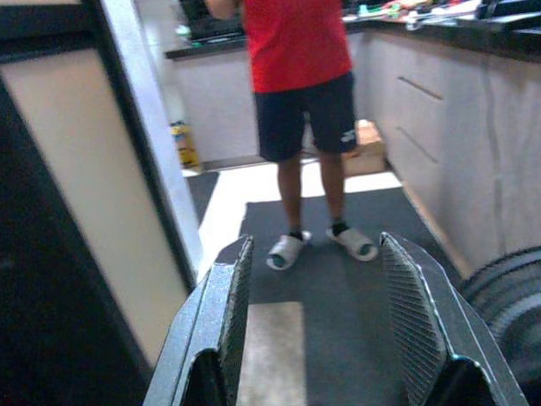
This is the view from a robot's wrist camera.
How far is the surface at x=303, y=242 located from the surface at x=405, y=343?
Approximately 1.279 metres.
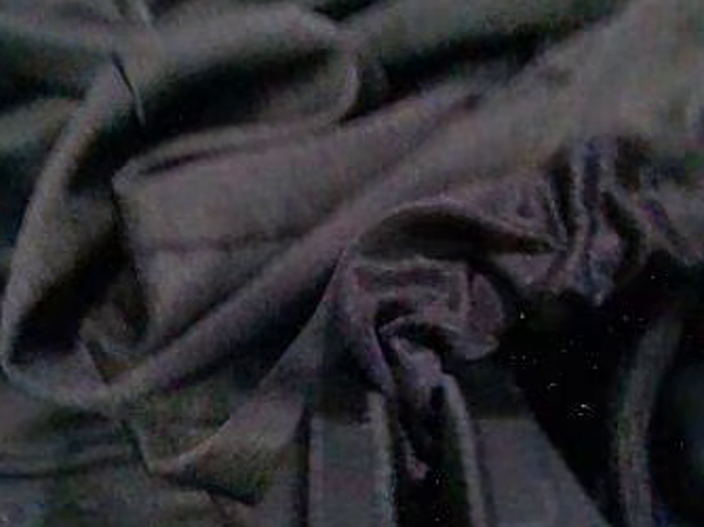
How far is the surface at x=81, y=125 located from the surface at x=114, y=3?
Approximately 0.022 metres.
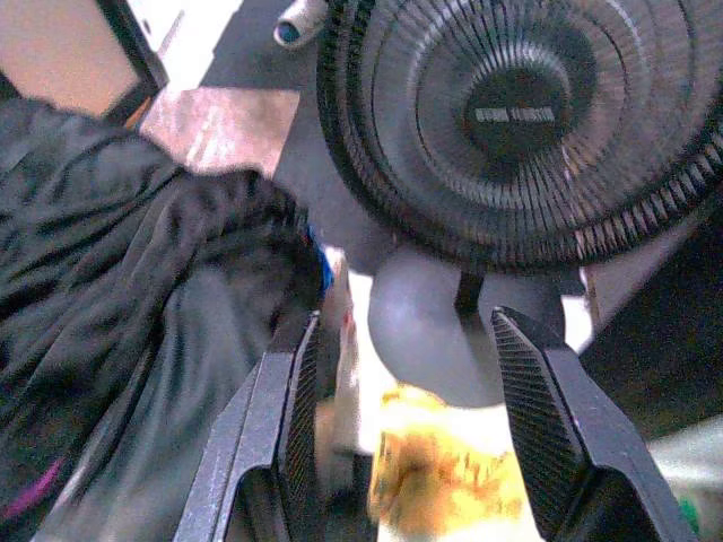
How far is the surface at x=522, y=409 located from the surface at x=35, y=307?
Approximately 0.244 metres.
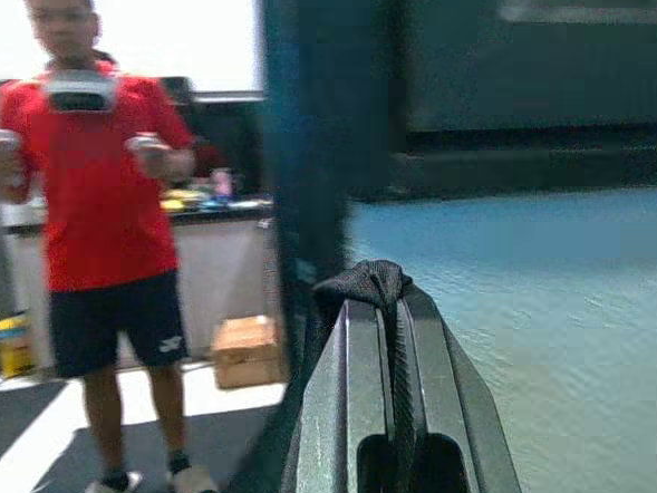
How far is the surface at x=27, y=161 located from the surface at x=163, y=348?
Approximately 0.540 metres.
